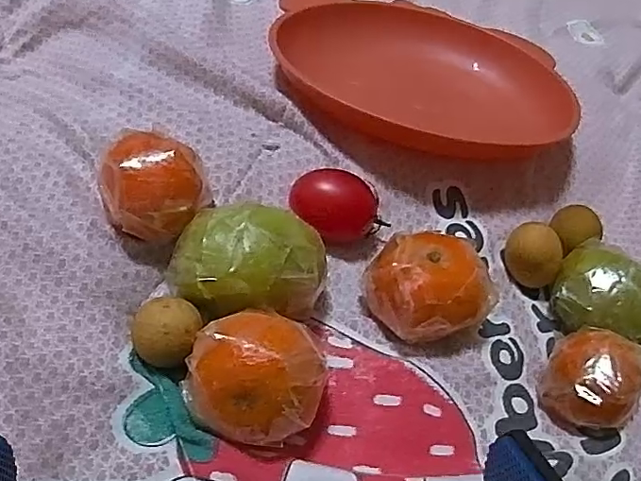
Q: Reading the photo row by row from the top, which of the plastic-wrapped orange at column 155, row 186 or the small round yellow-brown fruit at column 165, row 327 would you reach first?
[A] the small round yellow-brown fruit
[B] the plastic-wrapped orange
A: B
Q: Does the plastic-wrapped orange at column 155, row 186 appear somewhere other than left of the photo's centre?
[A] yes
[B] no
A: B
Q: Because of the small round yellow-brown fruit at column 165, row 327, which side of the frame is the safe lane, right or left?
[A] left
[B] right
A: B
